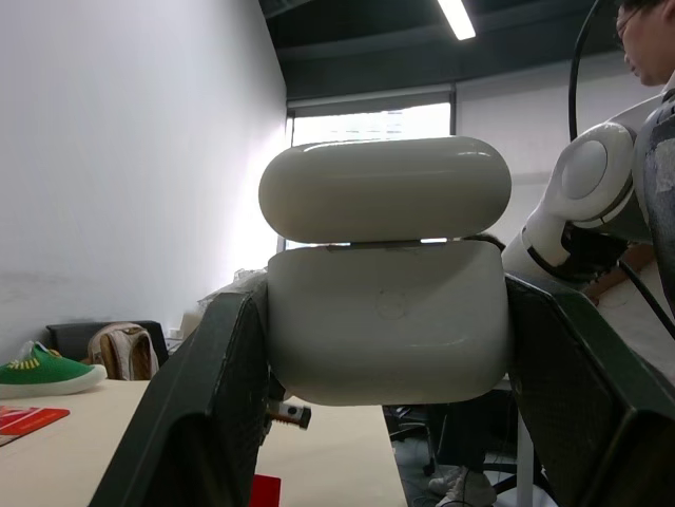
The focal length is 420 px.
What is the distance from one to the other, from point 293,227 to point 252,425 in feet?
0.129

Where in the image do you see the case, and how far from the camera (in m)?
(385, 269), 0.088 m

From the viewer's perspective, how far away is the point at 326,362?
82mm

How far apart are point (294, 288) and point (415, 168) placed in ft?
0.115

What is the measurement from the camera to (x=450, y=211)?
0.083 m

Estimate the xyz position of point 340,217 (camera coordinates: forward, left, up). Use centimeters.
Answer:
(8.5, -0.2, 0.8)

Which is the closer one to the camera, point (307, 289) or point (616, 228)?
point (307, 289)

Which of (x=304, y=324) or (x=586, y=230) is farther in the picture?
(x=586, y=230)

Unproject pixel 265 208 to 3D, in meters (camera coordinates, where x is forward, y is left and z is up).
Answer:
(0.088, 0.014, 0.010)

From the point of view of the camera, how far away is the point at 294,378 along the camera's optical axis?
8.5 centimetres

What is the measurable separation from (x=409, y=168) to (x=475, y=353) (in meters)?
0.038

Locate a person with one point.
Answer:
[652,64]

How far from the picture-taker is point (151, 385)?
6.2 cm

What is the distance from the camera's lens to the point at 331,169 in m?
0.082

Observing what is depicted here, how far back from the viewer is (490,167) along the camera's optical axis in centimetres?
8.1

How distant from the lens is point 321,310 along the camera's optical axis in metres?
0.086

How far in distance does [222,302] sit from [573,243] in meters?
0.281

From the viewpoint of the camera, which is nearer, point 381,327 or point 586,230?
point 381,327

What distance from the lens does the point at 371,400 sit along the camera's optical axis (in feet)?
0.282
